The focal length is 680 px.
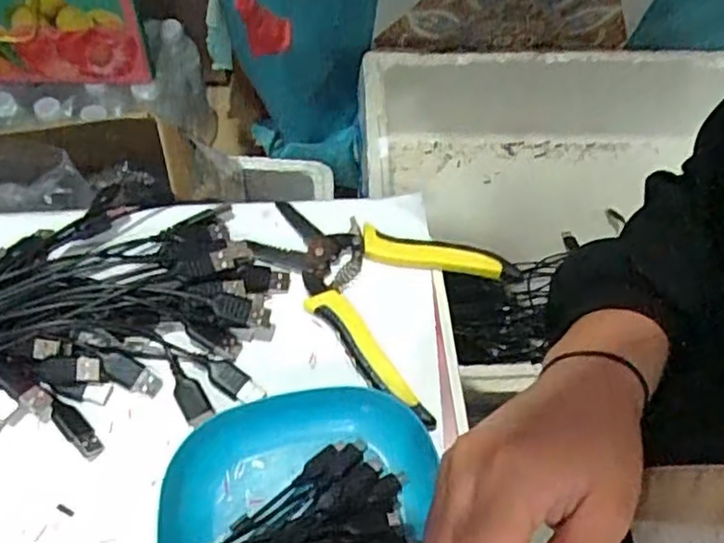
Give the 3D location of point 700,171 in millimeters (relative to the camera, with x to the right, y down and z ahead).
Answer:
(192, -57, 389)

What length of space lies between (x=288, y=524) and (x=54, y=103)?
0.692 metres

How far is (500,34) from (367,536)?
640mm

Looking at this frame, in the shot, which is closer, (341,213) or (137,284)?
(137,284)

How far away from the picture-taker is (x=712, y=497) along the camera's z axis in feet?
0.872

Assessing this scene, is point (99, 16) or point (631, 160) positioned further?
point (631, 160)

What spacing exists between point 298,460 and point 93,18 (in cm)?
60.1

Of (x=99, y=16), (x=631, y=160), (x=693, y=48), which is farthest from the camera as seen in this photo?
(x=631, y=160)

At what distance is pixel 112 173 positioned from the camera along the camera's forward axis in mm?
656

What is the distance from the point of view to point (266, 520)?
33.7 cm

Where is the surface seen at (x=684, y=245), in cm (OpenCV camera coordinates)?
(18.3, -1.5, 38.9)

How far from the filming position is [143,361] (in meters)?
0.395

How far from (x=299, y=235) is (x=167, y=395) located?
0.423ft

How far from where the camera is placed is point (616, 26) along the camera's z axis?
31.50 inches

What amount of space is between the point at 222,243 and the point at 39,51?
1.743 ft

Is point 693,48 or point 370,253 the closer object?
point 370,253

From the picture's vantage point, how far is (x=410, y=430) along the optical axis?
369 millimetres

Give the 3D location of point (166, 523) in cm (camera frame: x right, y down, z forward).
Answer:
(-9.9, 12.8, 34.6)

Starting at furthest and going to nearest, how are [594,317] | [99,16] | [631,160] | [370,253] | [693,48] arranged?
[631,160] → [693,48] → [99,16] → [370,253] → [594,317]

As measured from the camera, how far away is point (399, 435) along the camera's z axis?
36.9 cm

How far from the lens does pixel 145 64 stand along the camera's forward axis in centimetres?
83.6

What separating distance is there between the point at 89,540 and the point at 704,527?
0.287 metres

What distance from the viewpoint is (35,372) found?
38.2 cm
